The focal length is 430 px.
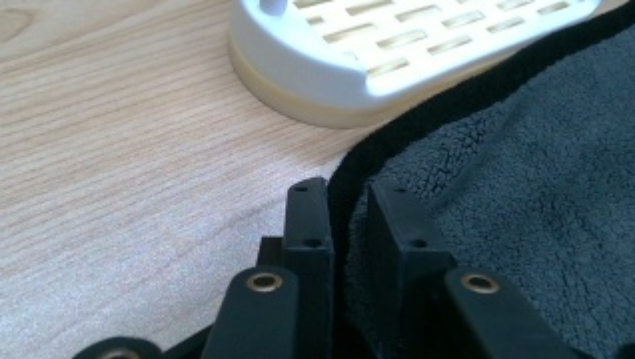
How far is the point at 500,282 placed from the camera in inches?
2.70

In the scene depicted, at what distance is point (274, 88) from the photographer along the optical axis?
0.128 m

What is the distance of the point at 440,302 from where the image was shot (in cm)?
7.0

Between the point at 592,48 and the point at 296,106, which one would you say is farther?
the point at 592,48

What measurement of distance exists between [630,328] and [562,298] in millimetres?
17

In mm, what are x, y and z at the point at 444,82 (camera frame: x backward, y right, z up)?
(-143, 41, 31)

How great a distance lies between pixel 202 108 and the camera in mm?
128

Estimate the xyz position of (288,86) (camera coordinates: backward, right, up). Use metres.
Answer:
(-0.124, -0.008, 0.026)

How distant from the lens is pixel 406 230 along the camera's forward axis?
0.079 m

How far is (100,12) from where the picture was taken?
0.141 meters

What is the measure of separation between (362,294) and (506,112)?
0.293ft

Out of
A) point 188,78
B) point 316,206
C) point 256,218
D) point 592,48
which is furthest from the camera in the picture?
point 592,48

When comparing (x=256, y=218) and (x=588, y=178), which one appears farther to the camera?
(x=588, y=178)

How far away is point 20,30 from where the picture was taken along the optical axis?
0.129 meters

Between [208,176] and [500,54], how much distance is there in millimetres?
112

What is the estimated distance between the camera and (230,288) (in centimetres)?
6.5

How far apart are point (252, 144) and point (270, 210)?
0.022 metres

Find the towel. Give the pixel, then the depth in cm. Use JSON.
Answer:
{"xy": [580, 170], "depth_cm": 13.5}
